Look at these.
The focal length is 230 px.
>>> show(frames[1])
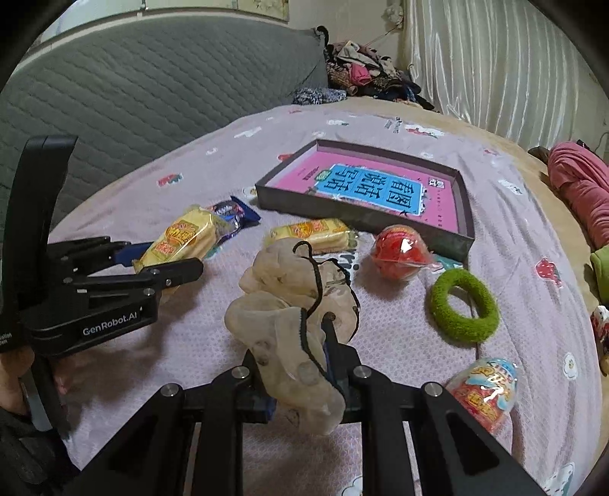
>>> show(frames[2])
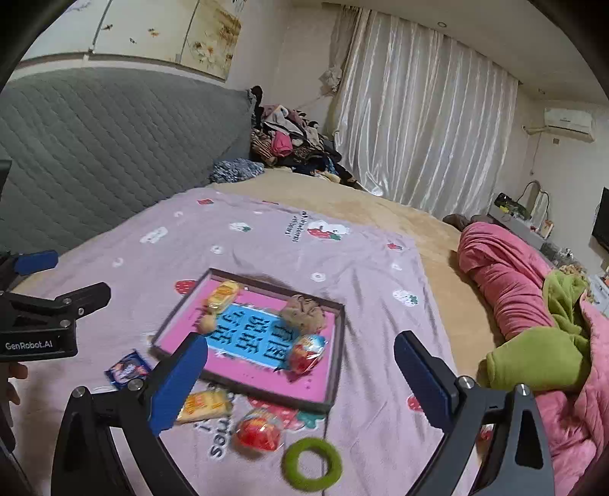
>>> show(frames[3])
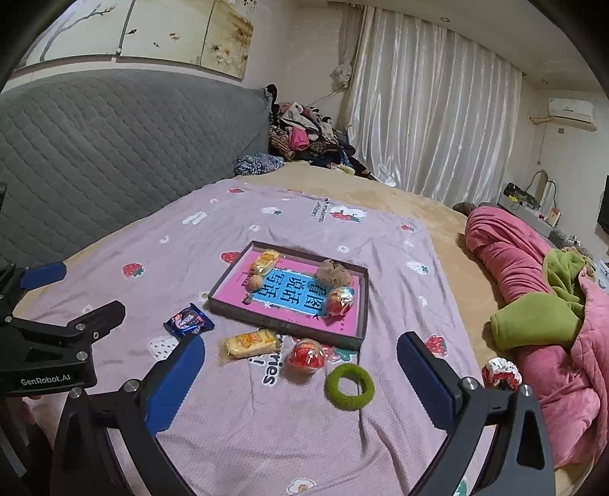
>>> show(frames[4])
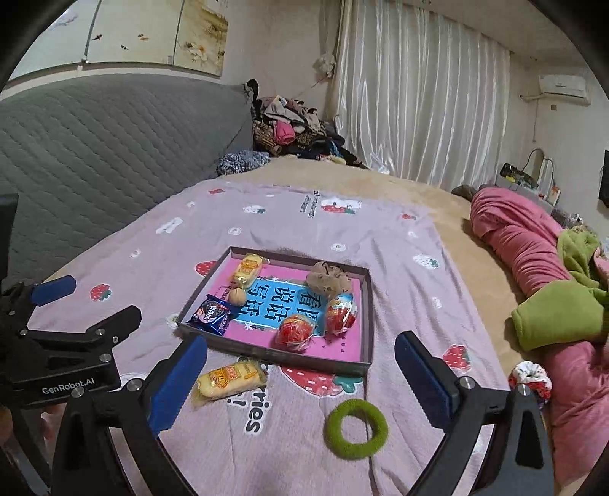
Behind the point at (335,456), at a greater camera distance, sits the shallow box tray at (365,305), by 9 in.
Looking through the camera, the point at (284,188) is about 36 in away.
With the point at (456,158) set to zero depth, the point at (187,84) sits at -49 in.
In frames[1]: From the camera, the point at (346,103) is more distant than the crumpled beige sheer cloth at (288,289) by 38 in.
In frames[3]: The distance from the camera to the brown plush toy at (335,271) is 19 in.
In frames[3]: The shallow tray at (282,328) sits 16 in from the camera.
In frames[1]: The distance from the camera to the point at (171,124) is 23 in.
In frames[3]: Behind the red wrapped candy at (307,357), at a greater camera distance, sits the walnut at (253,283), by 6 in.
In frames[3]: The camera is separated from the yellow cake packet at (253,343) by 14 in.
